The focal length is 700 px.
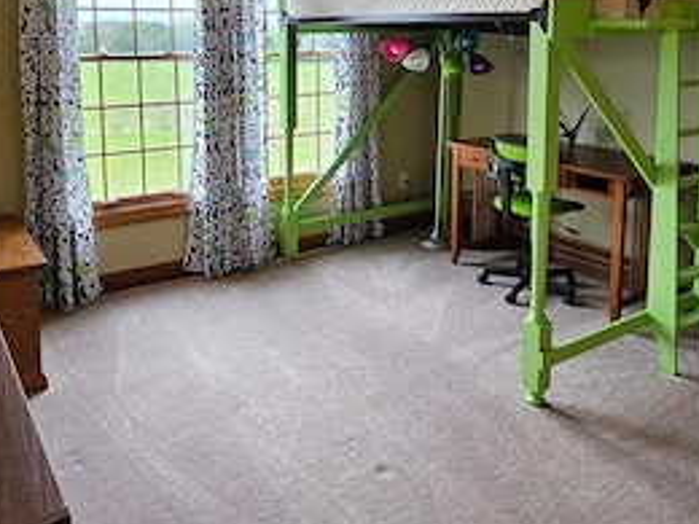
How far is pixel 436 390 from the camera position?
2877mm

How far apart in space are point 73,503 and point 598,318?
2.42 metres

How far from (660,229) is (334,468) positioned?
1666 millimetres

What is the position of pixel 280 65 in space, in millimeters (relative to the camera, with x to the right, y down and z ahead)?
(-421, -1230, 4133)

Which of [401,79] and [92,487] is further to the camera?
[401,79]

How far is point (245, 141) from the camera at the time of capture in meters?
3.89

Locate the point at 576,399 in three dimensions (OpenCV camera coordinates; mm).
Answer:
(866, 480, 2836)

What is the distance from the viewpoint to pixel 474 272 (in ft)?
13.4

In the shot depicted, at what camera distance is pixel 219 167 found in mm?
3827

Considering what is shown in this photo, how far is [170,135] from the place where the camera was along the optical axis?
12.7 ft

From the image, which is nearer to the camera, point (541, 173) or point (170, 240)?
point (541, 173)

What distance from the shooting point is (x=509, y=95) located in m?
4.44

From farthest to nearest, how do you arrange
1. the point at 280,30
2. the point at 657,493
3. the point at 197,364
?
the point at 280,30, the point at 197,364, the point at 657,493

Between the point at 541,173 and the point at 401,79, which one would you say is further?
the point at 401,79

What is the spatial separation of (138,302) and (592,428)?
2.24 metres

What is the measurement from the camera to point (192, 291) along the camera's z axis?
12.5ft

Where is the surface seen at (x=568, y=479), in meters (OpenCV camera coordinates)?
(0.69, 0.64, 2.39)

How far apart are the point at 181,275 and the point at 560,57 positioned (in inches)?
98.5

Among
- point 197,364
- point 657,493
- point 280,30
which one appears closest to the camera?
point 657,493

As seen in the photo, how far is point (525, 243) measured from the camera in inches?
177

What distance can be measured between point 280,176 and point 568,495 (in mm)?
2645

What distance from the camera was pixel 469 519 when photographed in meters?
2.23

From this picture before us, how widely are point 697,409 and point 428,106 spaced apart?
266 cm
